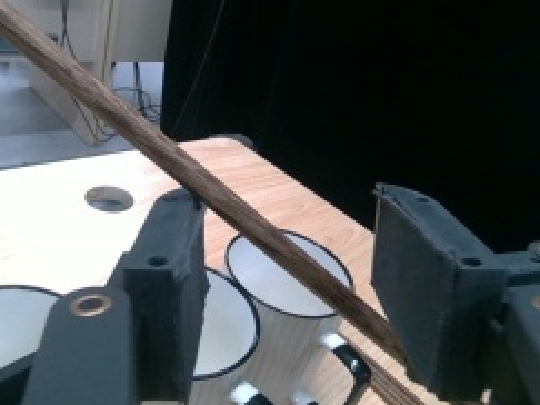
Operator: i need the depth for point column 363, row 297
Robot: around 47 cm
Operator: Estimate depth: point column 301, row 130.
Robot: around 158 cm
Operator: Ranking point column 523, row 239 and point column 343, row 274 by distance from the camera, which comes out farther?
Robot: point column 523, row 239
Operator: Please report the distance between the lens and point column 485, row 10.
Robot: around 109 cm
